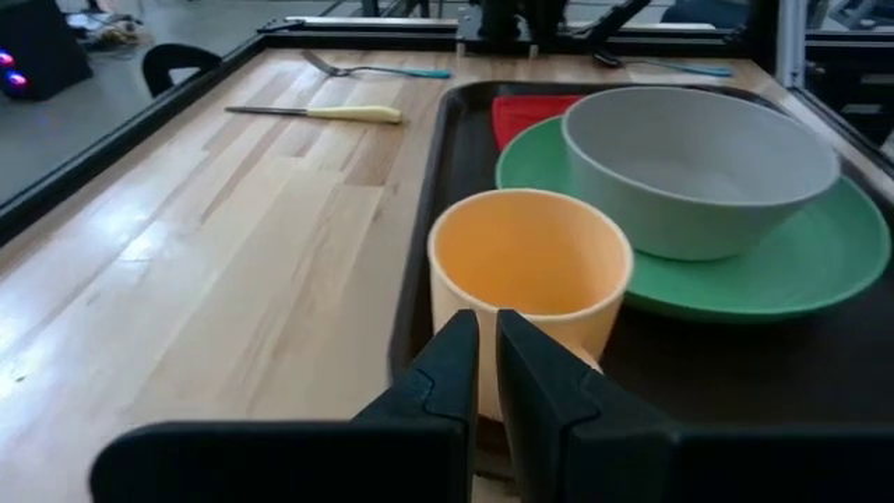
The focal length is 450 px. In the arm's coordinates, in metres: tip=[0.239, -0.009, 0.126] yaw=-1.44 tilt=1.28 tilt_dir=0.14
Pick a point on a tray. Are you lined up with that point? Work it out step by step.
Tray: at (699, 384)
Spot straight below the gripper: below the picture
Gap right in the picture: about 0.124 m
Gap up in the picture: about 0.078 m
Picture right, in the arm's axes = (cos(yaw), sin(yaw)) = (cos(-1.44), sin(-1.44)) = (0.130, -0.991)
Picture up, in the arm's axes = (-sin(yaw), cos(yaw)) = (0.991, 0.130)
Move = gap right * picture right + gap up * picture up = 0.124 * (0.130, -0.991) + 0.078 * (0.991, 0.130) = (0.093, -0.113) m
New position = tip + move = (0.239, -0.009) + (0.093, -0.113) = (0.332, -0.122) m
Length of the move = sqrt(0.093^2 + (-0.113)^2) = 0.146 m
Lined up (within 0.02 m)? 0.146 >= 0.02, so no
